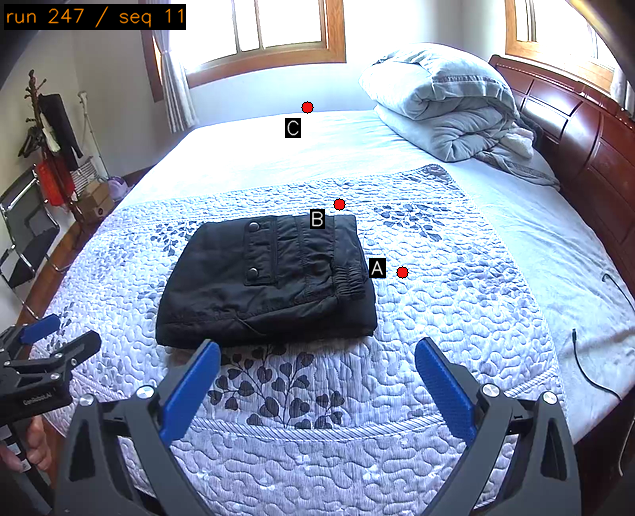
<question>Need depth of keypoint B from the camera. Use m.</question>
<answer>Roughly 0.609m from the viewpoint.</answer>
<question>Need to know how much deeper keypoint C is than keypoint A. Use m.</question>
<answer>The gap is 1.265m.</answer>
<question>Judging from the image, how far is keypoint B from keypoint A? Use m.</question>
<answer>Straight line: 0.268m.</answer>
